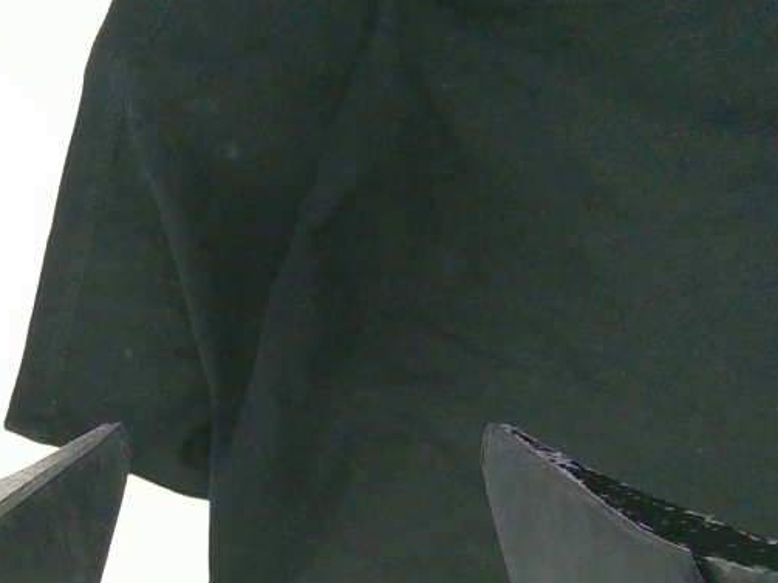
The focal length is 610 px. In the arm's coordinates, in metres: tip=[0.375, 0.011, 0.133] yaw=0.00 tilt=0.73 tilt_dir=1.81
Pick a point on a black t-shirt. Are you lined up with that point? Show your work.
Black t-shirt: at (370, 223)
Where the gripper would land, going straight down: (361, 362)
Gap right in the image ≈ 0.004 m
Gap up in the image ≈ 0.056 m
Image right, in the arm's axes = (cos(yaw), sin(yaw)) = (cos(0.00), sin(0.00)) = (1.000, 0.000)
Image up, in the arm's axes = (-sin(yaw), cos(yaw)) = (0.000, 1.000)
Move = gap right · image right + gap up · image up = 0.004 · (1.000, 0.000) + 0.056 · (0.000, 1.000) = (0.004, 0.056) m
New position = tip + move = (0.375, 0.011) + (0.004, 0.056) = (0.379, 0.067) m
Distance to move = √(0.004² + 0.056²) = 0.056 m
Lined up (within 0.02 m)? 0.056 ≥ 0.02, so no
